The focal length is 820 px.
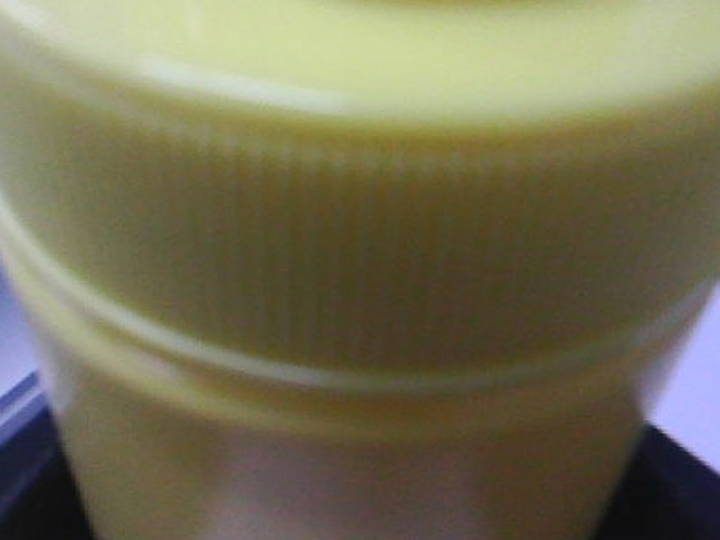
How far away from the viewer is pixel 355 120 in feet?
0.199

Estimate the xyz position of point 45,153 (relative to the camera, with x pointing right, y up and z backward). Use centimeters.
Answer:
(-3.2, 1.2, -8.2)

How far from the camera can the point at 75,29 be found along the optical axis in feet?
0.276

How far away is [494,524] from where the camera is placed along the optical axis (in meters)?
0.078

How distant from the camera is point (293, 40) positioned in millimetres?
74

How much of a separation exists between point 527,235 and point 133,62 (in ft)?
0.126

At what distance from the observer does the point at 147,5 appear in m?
0.082

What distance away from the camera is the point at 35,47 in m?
0.088

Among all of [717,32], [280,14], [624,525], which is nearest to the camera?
[624,525]

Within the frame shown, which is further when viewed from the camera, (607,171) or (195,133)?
(607,171)

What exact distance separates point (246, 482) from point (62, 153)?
3.6 cm

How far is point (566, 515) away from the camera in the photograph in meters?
0.076

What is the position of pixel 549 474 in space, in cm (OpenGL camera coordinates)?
(1.7, -1.9, -7.8)

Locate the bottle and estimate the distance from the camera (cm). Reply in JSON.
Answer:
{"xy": [371, 248], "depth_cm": 5.7}

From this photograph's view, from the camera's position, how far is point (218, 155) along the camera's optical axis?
5.9cm

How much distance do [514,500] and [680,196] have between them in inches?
1.94

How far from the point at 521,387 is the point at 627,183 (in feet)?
0.110
